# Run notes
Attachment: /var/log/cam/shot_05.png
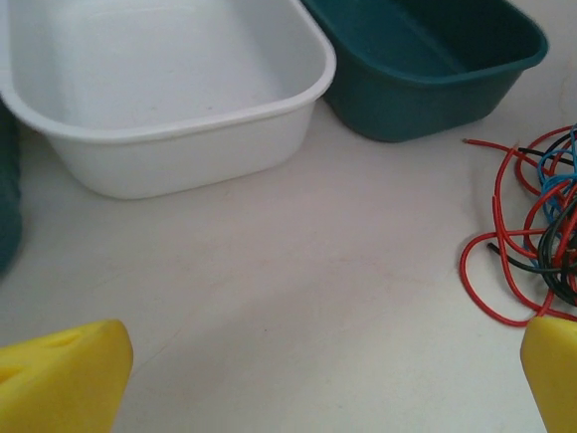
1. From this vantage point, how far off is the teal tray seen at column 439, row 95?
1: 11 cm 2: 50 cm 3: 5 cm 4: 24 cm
4
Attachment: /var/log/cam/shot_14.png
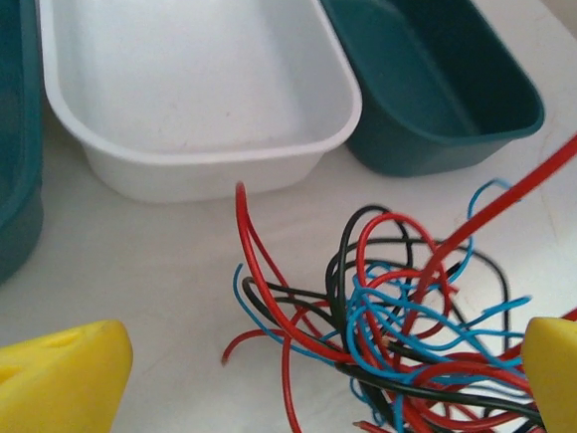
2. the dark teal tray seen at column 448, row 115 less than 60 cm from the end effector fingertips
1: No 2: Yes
2
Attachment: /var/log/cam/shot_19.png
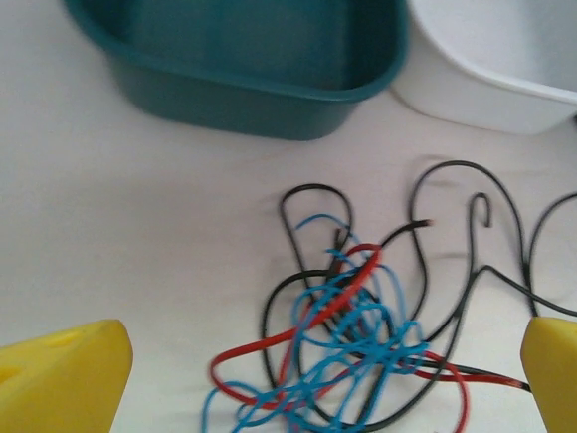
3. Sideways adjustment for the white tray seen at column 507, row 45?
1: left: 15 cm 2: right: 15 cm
2
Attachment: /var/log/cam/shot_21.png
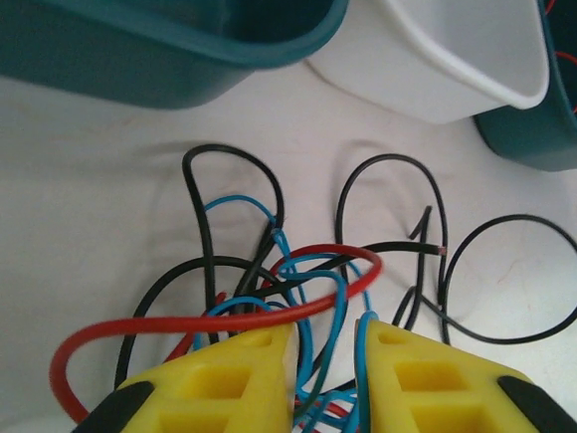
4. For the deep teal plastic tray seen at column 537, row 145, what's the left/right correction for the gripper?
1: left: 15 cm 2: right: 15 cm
2
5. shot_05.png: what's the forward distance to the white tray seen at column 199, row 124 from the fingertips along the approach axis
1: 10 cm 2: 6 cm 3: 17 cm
1
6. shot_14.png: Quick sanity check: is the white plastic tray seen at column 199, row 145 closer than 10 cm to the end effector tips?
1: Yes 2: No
2
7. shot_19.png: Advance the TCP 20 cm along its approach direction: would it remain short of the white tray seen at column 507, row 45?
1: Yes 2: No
1
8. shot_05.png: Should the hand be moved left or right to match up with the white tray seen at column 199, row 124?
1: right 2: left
2
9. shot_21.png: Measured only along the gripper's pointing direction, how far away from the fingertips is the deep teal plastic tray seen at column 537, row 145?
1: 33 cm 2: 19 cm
2
